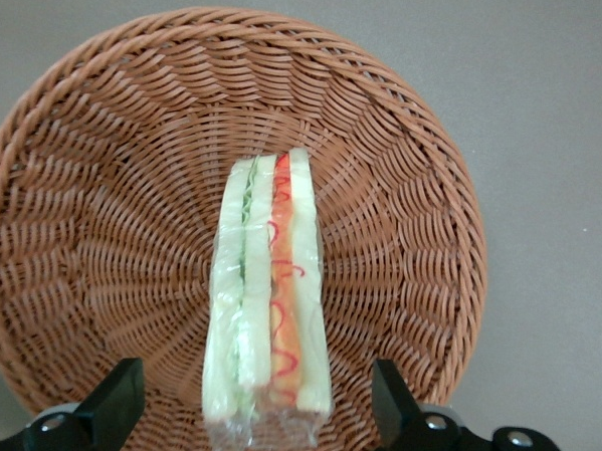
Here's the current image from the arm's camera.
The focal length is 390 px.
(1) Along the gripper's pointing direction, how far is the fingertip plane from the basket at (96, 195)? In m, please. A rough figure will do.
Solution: It's 0.11 metres.
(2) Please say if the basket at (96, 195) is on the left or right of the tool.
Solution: Hmm, left.
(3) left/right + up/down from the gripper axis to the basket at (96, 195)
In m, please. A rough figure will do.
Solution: Go 0.11 metres to the left and 0.07 metres up.
